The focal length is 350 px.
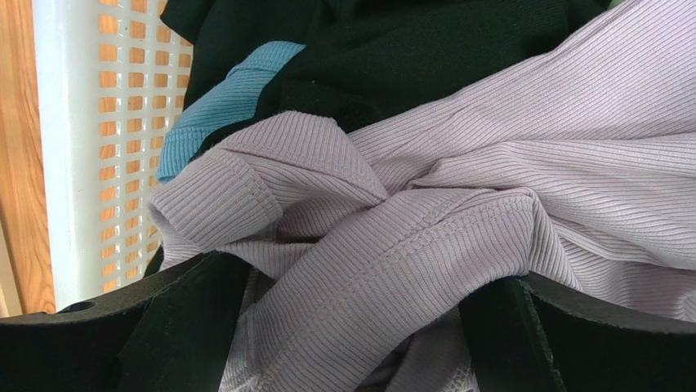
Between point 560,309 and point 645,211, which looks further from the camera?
point 645,211

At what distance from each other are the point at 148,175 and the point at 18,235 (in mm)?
201

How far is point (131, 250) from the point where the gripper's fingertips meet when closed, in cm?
11.9

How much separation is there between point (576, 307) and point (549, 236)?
33 mm

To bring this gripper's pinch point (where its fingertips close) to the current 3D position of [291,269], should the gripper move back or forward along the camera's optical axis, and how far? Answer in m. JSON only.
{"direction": "back", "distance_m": 0.043}

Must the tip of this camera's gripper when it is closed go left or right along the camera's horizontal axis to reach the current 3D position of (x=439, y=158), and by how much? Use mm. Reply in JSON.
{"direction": "right", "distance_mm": 29}

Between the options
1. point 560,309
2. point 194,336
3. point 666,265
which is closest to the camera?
point 560,309

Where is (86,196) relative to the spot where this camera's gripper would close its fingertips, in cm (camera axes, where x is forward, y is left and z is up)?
(0.2, 11.5, 2.0)

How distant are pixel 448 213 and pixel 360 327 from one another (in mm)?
39

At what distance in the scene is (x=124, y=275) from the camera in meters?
0.18

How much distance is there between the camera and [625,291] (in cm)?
12.7

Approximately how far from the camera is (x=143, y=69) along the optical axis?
155 mm

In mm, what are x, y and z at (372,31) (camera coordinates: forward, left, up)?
(111, -6, 53)

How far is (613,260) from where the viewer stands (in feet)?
0.41

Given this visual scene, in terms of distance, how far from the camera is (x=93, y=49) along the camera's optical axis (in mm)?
136

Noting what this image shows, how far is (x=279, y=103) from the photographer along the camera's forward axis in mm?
115

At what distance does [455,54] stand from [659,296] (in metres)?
0.11

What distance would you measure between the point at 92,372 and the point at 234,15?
135mm

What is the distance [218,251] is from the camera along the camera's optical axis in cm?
10.8

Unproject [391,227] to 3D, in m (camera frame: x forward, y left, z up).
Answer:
(0.098, -0.010, -0.008)

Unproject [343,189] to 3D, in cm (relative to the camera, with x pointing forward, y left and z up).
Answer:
(10.2, 0.3, 0.3)

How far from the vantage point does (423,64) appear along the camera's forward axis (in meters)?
0.11

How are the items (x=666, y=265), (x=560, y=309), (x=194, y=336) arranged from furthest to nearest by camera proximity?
(x=666, y=265) > (x=194, y=336) > (x=560, y=309)

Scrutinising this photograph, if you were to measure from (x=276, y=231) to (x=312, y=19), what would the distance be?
0.08 metres

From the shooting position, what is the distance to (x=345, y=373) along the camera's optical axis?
9.6cm

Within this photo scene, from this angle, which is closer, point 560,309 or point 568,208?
point 560,309
